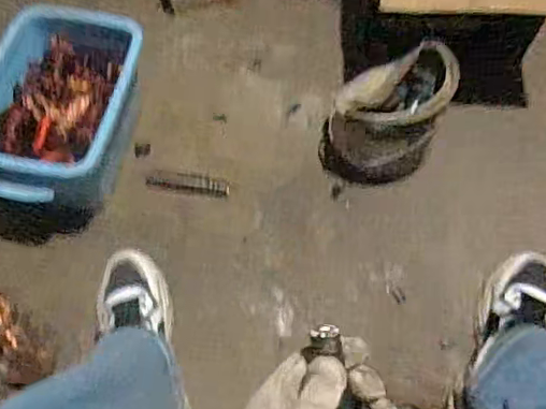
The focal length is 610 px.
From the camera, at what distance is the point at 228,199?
0.909m

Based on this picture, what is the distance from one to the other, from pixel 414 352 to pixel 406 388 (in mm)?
49

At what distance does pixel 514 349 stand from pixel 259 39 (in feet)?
2.086

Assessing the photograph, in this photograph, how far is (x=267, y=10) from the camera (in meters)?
1.044

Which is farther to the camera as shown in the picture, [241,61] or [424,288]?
[241,61]

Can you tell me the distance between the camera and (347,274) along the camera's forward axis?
0.859 m

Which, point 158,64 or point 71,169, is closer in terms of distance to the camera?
point 71,169

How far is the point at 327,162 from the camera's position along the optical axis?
0.928 metres

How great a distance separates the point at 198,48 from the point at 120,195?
301mm

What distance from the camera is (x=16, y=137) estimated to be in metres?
0.820

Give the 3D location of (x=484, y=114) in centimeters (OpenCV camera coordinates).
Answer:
(32.2, -13.9, 94.5)

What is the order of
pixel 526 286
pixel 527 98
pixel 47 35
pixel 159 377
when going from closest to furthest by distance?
pixel 159 377, pixel 526 286, pixel 47 35, pixel 527 98

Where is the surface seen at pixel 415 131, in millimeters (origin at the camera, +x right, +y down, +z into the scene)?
(193, -100, 836)

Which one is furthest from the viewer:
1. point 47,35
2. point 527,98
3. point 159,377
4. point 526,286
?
point 527,98

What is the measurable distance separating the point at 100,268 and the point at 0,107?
26.7 cm

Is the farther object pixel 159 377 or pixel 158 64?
pixel 158 64

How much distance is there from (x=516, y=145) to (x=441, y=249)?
0.714 feet

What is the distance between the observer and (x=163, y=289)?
2.690 ft

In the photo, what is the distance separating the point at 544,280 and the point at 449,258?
0.406 feet

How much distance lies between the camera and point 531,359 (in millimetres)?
664

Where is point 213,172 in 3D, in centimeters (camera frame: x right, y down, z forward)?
(-9.2, -5.0, 92.8)

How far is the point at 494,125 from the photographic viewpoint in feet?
3.127

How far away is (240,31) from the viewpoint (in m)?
1.046
